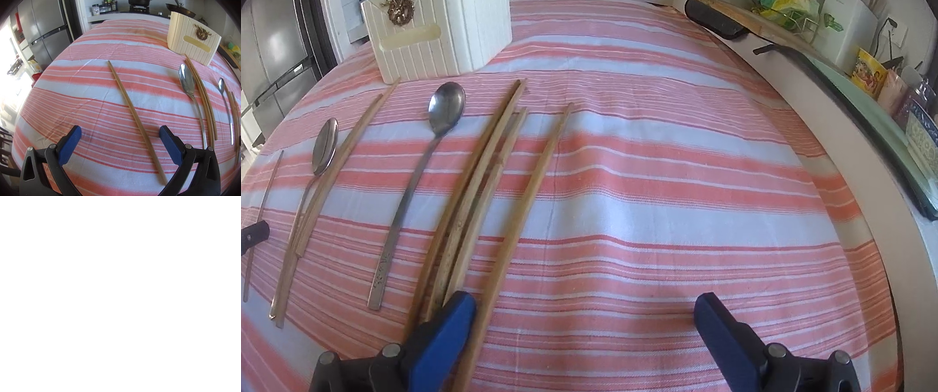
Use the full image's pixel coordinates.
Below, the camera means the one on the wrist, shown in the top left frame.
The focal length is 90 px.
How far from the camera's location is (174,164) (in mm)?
80

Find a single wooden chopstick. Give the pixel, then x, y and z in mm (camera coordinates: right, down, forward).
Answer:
[131, 108], at (16, 12, 127)

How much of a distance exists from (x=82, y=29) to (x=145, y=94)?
754mm

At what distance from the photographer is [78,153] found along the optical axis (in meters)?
0.10

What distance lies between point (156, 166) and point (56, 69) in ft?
0.93

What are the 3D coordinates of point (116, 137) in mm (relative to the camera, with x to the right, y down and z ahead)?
(-4, 46, 107)

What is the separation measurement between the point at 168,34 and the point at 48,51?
1190mm

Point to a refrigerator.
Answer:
(43, 28)

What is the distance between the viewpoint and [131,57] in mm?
193

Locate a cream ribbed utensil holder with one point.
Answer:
(194, 40)

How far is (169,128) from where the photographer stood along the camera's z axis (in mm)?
108

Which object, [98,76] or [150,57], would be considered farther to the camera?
[150,57]

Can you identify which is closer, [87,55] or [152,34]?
[87,55]

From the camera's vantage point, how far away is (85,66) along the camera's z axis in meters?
0.18

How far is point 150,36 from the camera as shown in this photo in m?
0.27

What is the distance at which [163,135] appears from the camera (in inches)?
3.69

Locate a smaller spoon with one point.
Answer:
[222, 85]

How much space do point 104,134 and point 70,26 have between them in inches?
33.37

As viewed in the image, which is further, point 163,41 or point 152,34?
point 152,34

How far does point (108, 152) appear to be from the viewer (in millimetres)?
97

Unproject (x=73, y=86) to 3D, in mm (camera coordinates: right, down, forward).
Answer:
(-84, -24, 155)

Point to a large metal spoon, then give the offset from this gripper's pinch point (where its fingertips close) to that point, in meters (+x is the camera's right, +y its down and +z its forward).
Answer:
(186, 81), offset (0.121, -0.068, 0.004)
